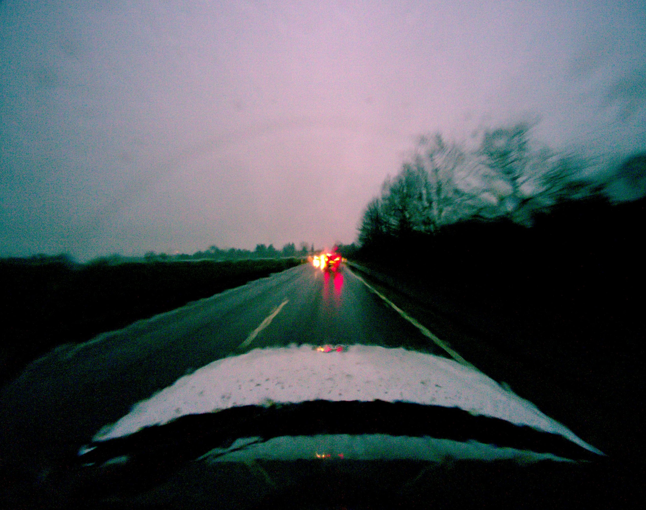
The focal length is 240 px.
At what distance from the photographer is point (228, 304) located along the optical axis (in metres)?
7.90

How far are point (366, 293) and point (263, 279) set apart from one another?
10420 mm

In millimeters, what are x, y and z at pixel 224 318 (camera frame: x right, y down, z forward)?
(-2623, 1627, 6175)

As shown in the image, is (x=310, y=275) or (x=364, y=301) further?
(x=310, y=275)

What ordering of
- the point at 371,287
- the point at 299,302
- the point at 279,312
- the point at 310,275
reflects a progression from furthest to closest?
1. the point at 310,275
2. the point at 371,287
3. the point at 299,302
4. the point at 279,312

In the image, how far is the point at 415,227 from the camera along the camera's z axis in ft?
69.7

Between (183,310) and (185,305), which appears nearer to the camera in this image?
(183,310)

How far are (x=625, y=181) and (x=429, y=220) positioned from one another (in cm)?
1162

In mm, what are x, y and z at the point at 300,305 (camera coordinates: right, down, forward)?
(-802, 1502, 7083)

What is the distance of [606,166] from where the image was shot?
841 centimetres

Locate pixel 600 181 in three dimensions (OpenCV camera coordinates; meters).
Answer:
(9.58, -2.51, 8.48)

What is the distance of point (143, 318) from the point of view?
21.9 feet

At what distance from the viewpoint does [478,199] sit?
14.9m

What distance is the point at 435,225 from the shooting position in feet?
63.1

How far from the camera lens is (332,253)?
2361 cm

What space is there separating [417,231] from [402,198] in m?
3.25

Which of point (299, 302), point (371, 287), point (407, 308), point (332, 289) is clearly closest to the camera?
point (407, 308)

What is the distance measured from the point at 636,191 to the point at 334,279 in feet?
61.8

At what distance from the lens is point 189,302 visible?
29.8 ft

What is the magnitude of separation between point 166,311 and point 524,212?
15100 mm

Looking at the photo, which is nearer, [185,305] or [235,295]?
[185,305]

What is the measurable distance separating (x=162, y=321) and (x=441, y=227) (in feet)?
70.2

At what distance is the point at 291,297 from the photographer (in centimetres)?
858
